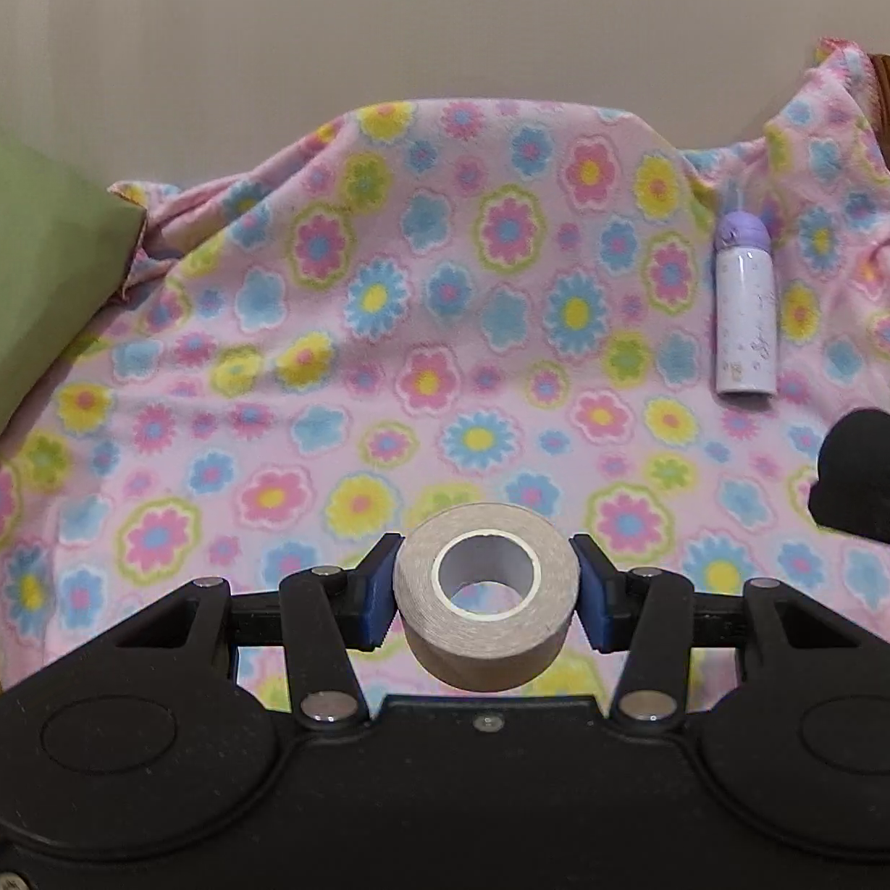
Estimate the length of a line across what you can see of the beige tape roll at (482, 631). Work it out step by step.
True size: about 4.3 cm
Edges: (394, 586), (573, 608)
Size in pixels = sqrt((573 - 394)^2 + (608 - 586)^2) = 180 px
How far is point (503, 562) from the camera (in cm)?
13.8
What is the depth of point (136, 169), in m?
0.451
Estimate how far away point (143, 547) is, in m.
0.319
